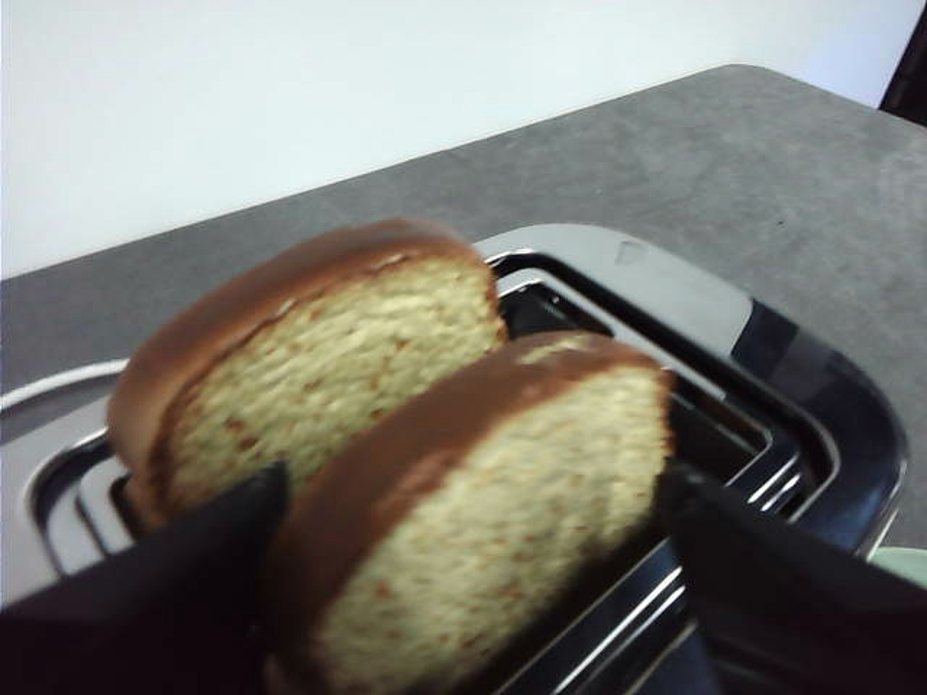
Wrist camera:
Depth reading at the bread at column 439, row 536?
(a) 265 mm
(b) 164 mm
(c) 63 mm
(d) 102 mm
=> (d) 102 mm
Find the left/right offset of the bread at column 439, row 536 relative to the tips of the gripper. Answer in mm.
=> left 5 mm
